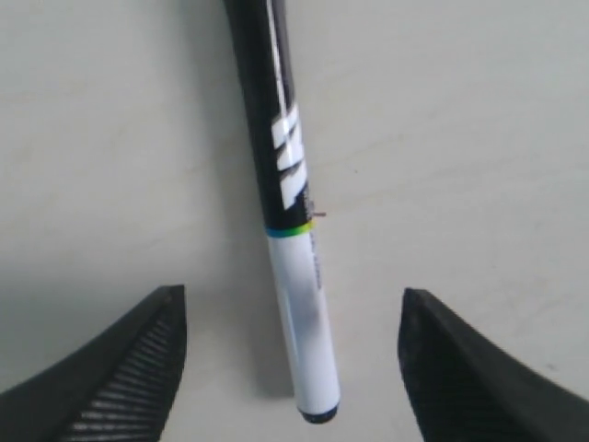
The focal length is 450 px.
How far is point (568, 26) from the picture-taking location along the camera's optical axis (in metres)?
0.129

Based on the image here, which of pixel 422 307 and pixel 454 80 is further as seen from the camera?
pixel 454 80

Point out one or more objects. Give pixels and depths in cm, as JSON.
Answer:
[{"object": "marker", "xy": [293, 231], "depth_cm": 13.0}]

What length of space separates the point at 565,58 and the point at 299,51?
0.251 ft

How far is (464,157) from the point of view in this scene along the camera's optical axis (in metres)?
0.140

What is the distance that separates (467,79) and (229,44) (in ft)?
0.229

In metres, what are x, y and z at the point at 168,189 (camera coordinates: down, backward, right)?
(-0.004, -0.144, -0.039)

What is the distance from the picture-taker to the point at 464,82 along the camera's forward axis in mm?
133

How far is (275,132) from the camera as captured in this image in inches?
4.81

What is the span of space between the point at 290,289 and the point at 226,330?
1.40 inches

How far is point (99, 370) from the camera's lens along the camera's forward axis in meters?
0.077

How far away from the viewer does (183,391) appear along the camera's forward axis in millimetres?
167

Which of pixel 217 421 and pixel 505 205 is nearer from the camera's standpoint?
pixel 505 205

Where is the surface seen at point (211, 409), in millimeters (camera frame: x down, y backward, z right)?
(77, -169, -30)

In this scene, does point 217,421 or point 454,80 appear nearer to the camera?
point 454,80

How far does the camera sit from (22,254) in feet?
0.495

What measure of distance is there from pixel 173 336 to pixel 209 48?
79 millimetres

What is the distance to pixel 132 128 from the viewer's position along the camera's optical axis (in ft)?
0.453
